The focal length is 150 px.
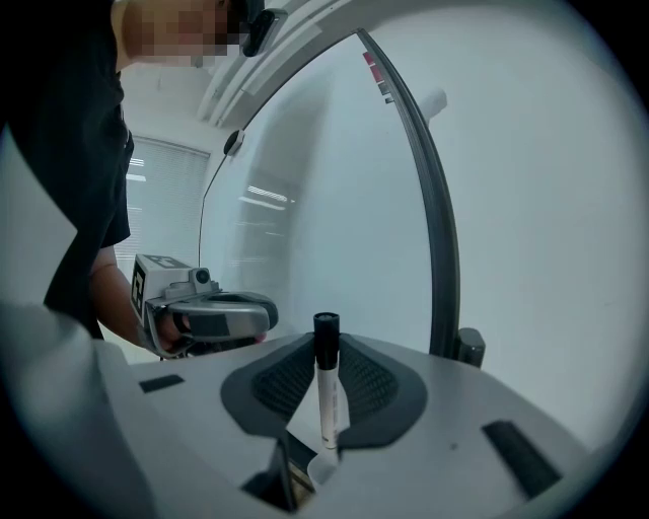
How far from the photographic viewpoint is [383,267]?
0.13 m

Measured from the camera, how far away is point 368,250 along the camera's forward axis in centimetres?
14.4

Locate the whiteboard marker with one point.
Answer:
[327, 395]

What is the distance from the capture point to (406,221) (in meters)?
0.12

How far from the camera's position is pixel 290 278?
22.1cm

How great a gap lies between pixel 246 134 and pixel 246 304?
566mm

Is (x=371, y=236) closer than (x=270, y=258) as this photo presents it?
Yes

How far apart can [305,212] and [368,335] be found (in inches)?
6.62

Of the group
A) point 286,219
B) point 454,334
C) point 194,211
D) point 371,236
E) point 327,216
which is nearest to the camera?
point 454,334

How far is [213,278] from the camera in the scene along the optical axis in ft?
1.78

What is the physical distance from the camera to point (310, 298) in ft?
0.64

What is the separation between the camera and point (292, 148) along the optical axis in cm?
22.7

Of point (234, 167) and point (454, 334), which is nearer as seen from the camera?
point (454, 334)

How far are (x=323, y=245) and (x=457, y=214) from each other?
13.7 cm

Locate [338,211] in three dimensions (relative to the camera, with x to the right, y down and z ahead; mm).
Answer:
(14, -53, 168)

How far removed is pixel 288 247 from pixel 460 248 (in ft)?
0.67

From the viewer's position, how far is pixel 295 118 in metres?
0.23

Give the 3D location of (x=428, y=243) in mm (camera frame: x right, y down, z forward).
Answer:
(82, -11, 108)
